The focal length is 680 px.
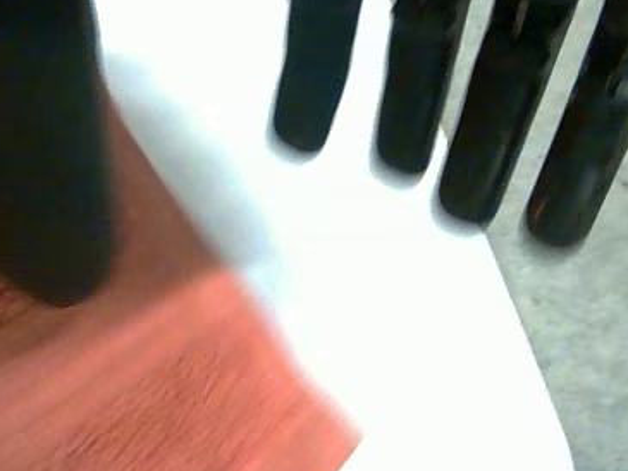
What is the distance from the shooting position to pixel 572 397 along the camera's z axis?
21.66 inches

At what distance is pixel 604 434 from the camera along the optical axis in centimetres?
54.6

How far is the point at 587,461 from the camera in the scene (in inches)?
21.89

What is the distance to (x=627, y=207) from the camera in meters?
0.504

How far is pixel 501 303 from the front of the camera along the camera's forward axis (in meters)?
0.511
